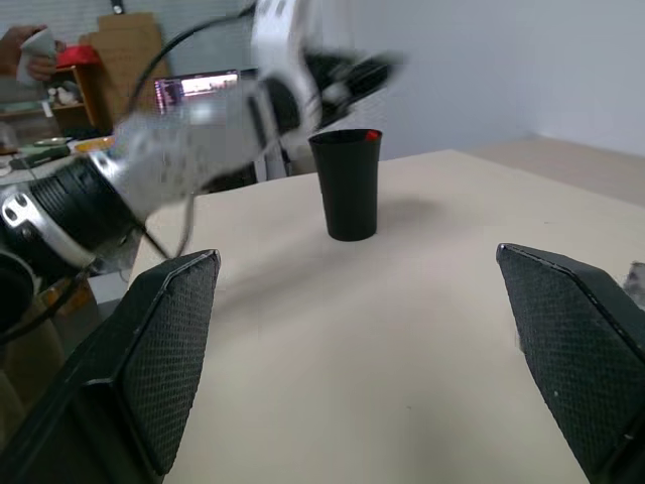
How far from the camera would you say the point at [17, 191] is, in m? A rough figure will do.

Roughly 0.25 meters.

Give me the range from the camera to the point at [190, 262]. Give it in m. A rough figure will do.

Roughly 0.09 meters.

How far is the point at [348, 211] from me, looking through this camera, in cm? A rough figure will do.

The point at [348, 211] sits about 43 centimeters away.

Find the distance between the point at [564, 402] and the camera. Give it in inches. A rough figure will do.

3 inches or so.

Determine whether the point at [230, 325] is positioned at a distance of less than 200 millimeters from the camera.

nope

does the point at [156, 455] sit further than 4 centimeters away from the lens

yep

